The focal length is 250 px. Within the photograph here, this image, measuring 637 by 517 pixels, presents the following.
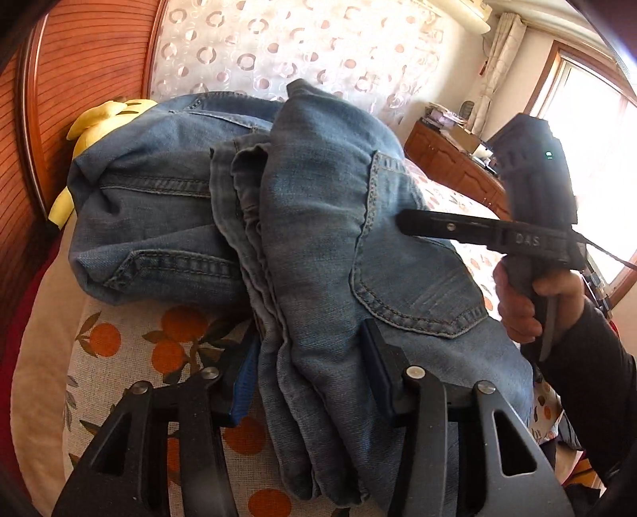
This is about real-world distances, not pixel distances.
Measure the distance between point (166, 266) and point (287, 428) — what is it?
84 mm

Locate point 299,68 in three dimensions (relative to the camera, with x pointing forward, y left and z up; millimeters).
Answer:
(1398, 99, 1512)

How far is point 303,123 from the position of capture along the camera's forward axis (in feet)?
0.364

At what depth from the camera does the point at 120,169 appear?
10.0cm

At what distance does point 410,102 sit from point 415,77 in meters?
0.253

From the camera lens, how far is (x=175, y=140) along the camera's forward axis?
124 mm

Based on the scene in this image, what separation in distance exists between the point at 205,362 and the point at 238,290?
42mm

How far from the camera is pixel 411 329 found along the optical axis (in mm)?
108

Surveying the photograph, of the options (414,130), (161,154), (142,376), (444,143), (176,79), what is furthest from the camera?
(414,130)

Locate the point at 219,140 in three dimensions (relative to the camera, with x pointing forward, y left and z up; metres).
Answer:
(0.142, 0.063, 0.086)

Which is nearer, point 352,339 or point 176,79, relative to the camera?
point 352,339

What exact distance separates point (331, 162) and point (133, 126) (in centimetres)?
13.5

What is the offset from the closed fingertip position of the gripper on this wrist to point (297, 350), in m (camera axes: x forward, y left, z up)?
(-0.039, 0.005, 0.003)

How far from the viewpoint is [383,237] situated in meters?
0.121

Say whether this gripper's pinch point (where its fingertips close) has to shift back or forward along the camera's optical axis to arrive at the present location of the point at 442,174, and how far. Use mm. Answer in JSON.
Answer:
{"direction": "forward", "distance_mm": 1495}

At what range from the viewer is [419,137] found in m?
1.835

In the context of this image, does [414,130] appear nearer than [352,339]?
No

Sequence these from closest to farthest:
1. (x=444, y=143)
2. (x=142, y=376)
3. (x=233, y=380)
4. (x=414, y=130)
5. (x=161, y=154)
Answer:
(x=233, y=380), (x=142, y=376), (x=161, y=154), (x=444, y=143), (x=414, y=130)

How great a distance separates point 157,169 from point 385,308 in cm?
14.6

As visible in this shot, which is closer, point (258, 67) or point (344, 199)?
point (344, 199)

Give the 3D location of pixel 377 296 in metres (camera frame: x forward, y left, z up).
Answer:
(0.109, -0.030, -0.013)

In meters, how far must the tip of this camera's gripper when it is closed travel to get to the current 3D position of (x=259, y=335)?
0.040

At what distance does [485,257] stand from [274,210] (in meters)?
0.334

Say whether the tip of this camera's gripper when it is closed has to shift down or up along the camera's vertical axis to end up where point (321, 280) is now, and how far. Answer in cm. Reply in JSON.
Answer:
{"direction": "up", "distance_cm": 2.9}

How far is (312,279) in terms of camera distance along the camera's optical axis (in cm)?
9.8

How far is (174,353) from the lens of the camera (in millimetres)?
105

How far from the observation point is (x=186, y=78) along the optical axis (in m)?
1.243
